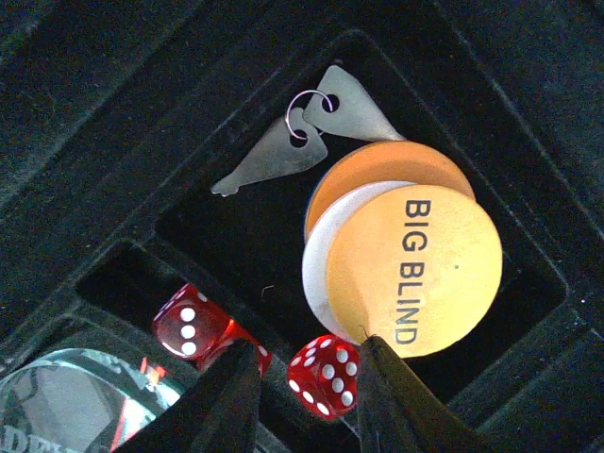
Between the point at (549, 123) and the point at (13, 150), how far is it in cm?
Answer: 12.9 centimeters
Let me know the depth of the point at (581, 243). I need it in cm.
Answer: 9.1 centimeters
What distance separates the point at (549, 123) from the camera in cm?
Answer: 7.7 centimeters
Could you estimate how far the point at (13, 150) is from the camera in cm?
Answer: 9.6 centimeters
